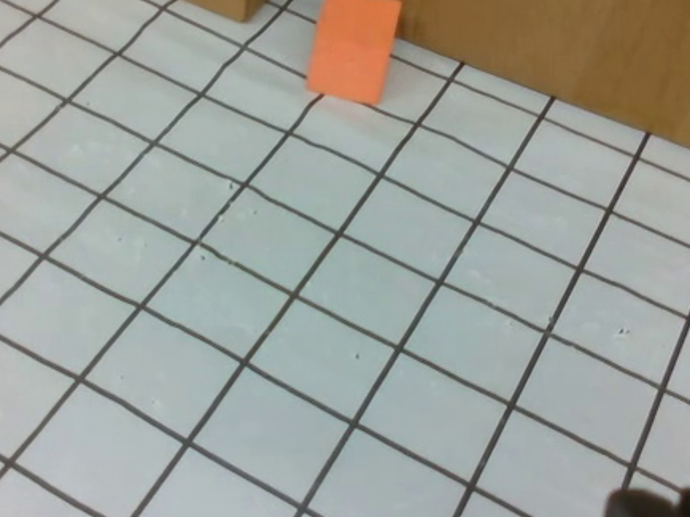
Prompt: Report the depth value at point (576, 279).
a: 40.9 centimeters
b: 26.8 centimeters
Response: a

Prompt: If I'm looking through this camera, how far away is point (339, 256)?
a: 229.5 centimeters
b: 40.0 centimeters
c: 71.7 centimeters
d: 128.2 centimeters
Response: b

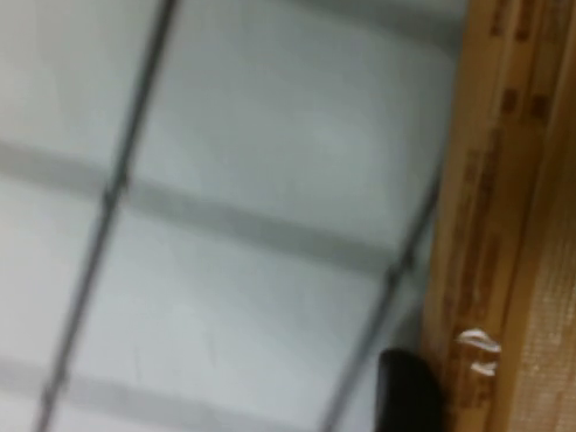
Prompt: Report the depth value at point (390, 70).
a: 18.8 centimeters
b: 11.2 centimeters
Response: b

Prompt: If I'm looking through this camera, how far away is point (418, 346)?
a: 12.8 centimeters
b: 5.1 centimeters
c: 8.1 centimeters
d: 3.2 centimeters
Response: a

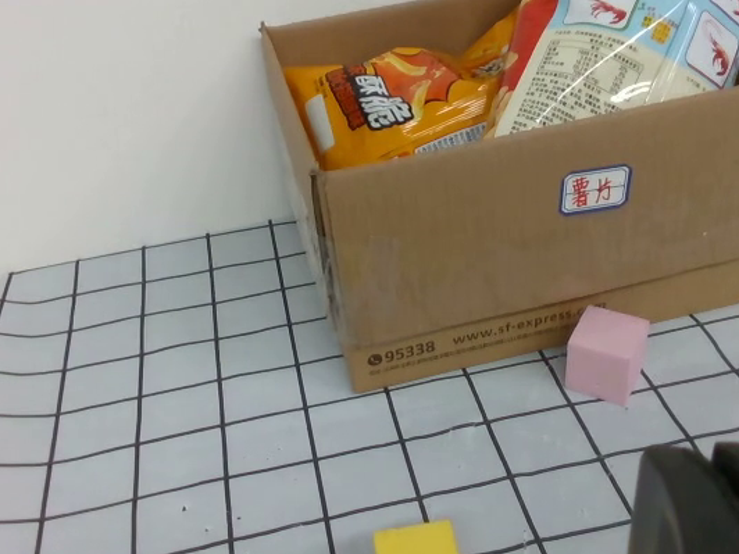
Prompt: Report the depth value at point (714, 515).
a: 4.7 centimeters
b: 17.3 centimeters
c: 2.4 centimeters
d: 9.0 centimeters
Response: d

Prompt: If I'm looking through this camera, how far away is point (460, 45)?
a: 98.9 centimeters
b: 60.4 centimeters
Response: b

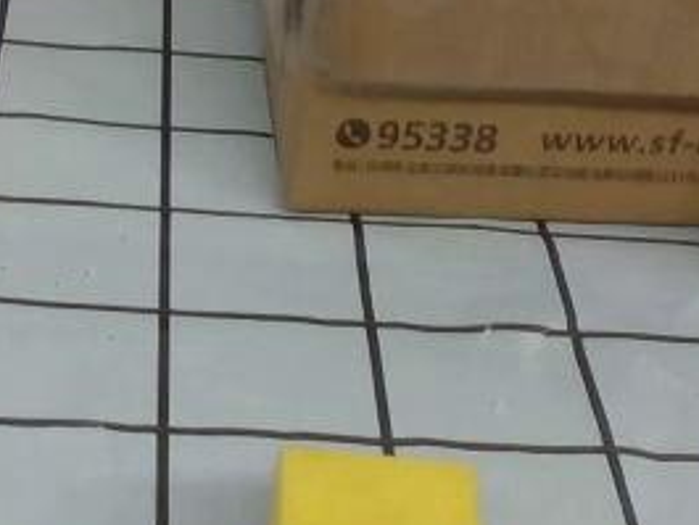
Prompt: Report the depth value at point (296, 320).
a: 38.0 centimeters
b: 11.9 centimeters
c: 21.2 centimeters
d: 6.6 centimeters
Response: a

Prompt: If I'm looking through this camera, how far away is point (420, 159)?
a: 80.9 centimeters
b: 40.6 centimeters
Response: b

